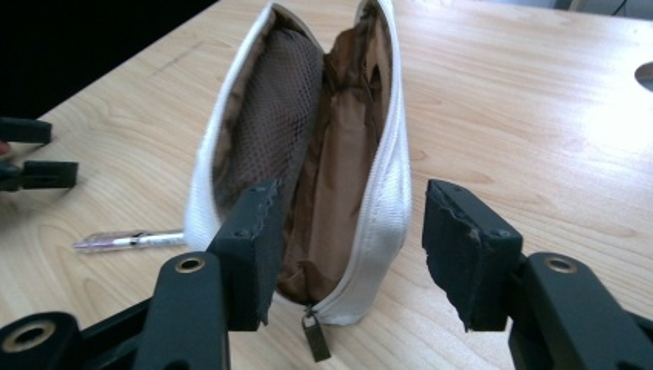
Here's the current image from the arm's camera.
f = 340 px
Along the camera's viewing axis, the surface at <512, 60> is 313 millimeters out.
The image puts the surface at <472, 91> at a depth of 296 millimeters.
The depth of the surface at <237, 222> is 78 millimeters.
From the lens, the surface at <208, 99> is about 360 millimeters away.
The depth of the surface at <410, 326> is 189 millimeters.
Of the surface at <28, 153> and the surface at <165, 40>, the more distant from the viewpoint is the surface at <165, 40>.
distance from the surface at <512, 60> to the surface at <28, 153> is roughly 505 millimeters
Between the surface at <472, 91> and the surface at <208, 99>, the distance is 264 millimeters.
